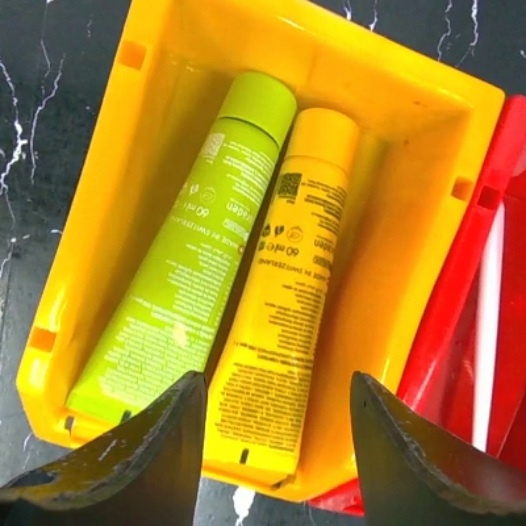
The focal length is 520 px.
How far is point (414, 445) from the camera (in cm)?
9.2
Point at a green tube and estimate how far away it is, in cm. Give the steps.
Location: (159, 334)
Opposite edges: (156, 236), (233, 277)
Span in the image = sqrt((233 - 156)^2 + (277 - 236)^2) = 87 px
True span ≈ 3.3 cm
Distance = focal length * true span / span in the image = 520 * 3.3 / 87 = 19.7 cm
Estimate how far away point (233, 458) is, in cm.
21.0
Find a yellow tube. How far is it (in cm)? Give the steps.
Location: (259, 388)
Opposite edges: (244, 477), (312, 109)
Span in the image = sqrt((312 - 244)^2 + (477 - 109)^2) = 374 px
True span ≈ 15.8 cm
Distance = focal length * true span / span in the image = 520 * 15.8 / 374 = 22.0 cm
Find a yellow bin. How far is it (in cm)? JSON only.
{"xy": [426, 115], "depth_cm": 18.6}
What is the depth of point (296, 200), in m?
0.20
